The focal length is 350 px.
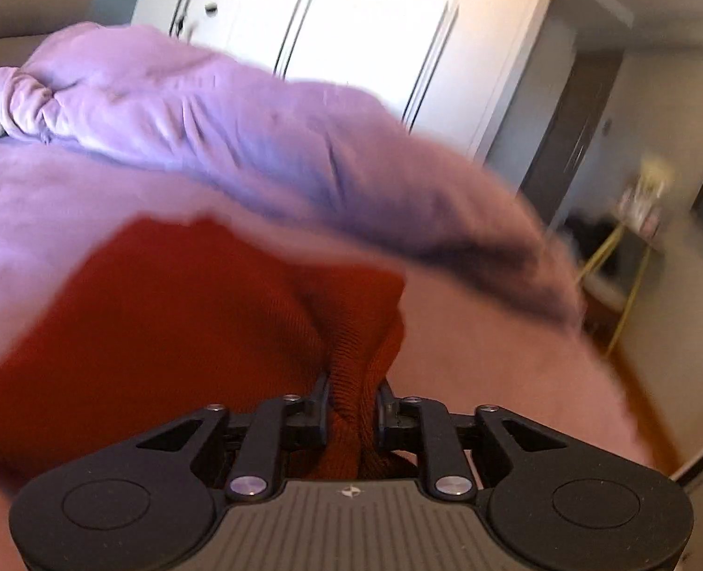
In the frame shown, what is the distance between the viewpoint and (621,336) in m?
1.475

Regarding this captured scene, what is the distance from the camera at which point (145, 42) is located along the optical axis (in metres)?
0.653

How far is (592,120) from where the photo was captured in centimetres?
220.8

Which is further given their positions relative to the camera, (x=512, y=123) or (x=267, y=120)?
(x=512, y=123)

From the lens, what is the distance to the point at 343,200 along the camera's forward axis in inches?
16.47

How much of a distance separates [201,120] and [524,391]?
1.846 feet

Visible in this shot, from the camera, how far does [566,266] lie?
0.405 m

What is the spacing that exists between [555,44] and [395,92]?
95.29 inches

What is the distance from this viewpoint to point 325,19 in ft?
4.893

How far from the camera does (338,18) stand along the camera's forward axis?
4.871 feet

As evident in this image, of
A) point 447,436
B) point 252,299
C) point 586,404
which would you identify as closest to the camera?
point 447,436

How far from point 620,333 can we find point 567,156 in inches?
72.01

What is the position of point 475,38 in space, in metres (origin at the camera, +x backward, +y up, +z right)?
(-1.463, 1.352, 0.667)

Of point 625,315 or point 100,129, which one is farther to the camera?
point 625,315

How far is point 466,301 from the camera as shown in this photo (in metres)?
0.377

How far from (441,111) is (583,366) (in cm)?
174.9

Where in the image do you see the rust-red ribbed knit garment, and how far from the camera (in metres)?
[169, 322], 0.165 metres

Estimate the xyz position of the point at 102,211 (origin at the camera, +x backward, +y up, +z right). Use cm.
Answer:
(-31.8, 8.8, -28.3)
